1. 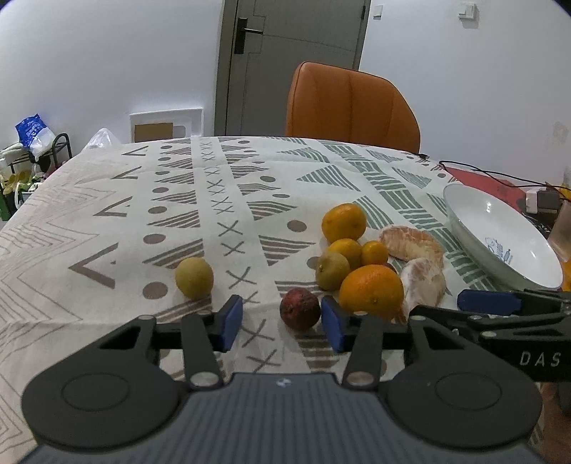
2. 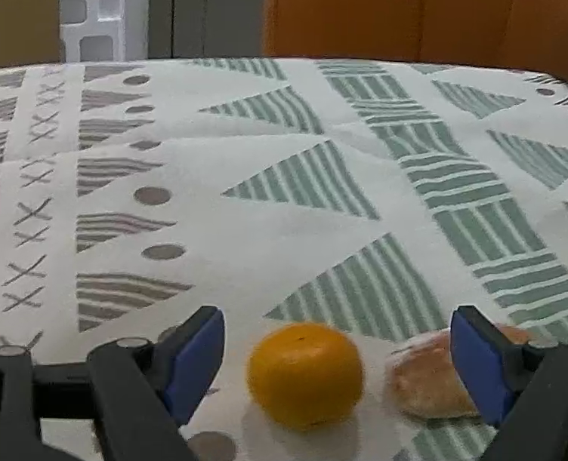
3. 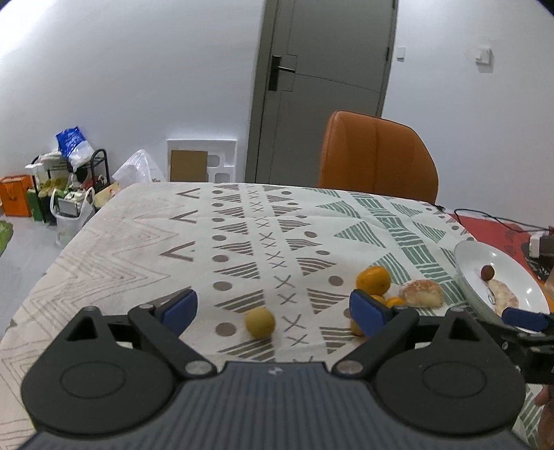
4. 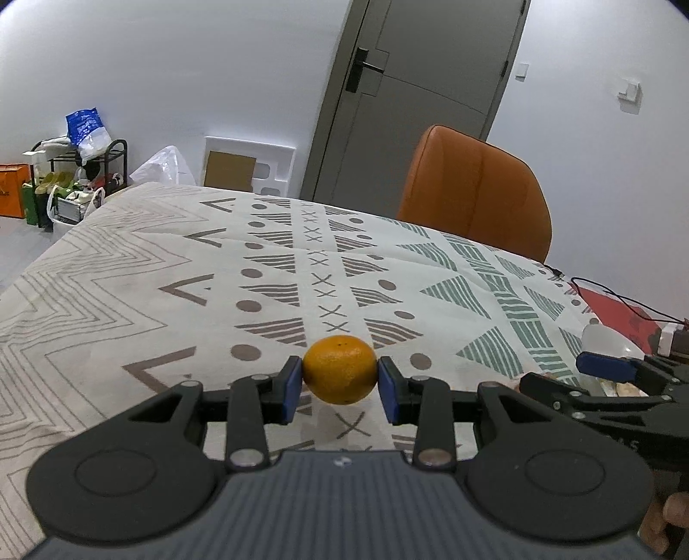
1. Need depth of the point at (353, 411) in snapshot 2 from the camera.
0.194 m
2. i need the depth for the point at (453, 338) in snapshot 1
0.072 m
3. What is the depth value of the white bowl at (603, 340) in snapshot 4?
0.285 m
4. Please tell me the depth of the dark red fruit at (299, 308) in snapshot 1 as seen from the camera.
0.151 m
